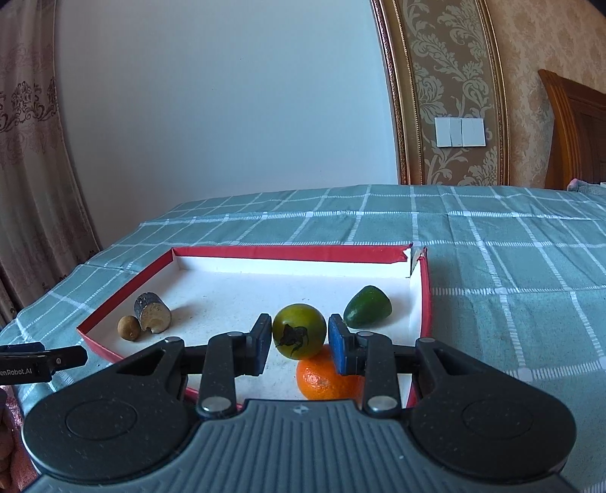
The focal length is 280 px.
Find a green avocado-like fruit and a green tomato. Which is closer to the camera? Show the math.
Green avocado-like fruit: at (367, 307), depth ≈ 21.7 cm
Green tomato: at (299, 336), depth ≈ 13.9 cm
Comparison: 13.9 < 21.7
Closer to the camera: green tomato
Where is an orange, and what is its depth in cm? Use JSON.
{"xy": [322, 380], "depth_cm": 15.4}
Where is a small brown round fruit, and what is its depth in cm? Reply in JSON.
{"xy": [129, 328], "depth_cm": 24.1}
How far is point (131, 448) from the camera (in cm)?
3.7
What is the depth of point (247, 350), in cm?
9.2
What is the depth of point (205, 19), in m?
0.648
